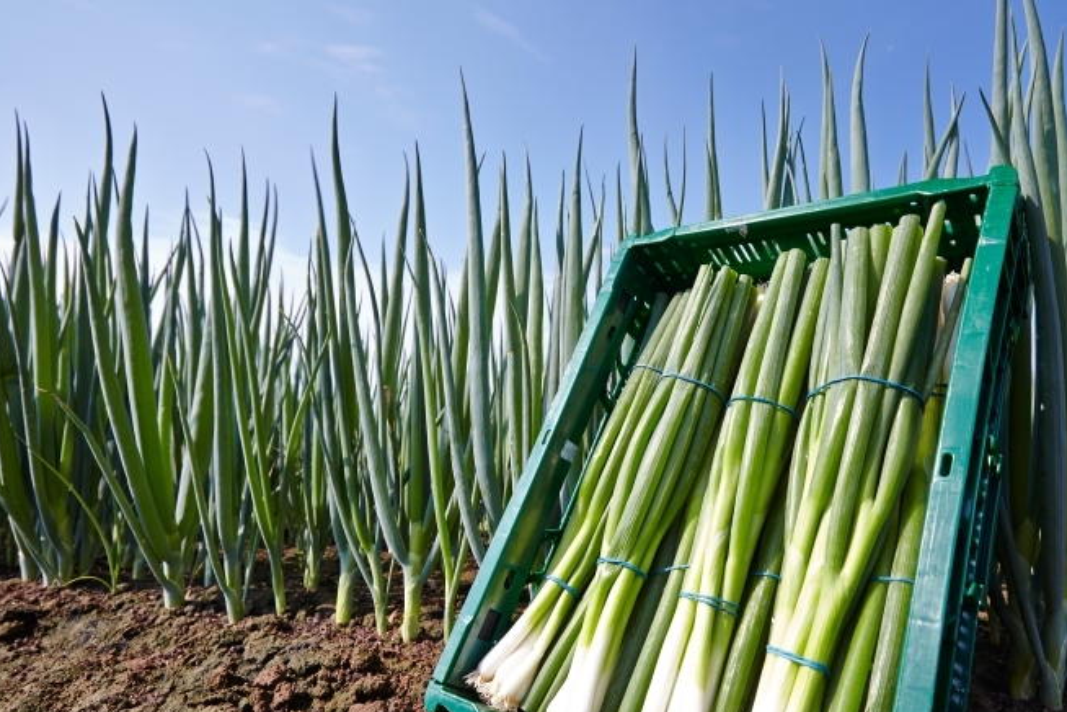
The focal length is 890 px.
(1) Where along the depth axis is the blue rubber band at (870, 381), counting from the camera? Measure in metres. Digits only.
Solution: 0.710
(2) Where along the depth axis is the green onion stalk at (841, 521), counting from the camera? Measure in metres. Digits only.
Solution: 0.673
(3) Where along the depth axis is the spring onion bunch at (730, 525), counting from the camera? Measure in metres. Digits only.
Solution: 0.730
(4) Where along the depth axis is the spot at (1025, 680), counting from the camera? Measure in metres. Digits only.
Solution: 0.836
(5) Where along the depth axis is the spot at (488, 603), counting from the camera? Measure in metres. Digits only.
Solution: 0.802
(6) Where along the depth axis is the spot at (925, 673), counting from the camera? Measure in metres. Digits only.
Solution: 0.572
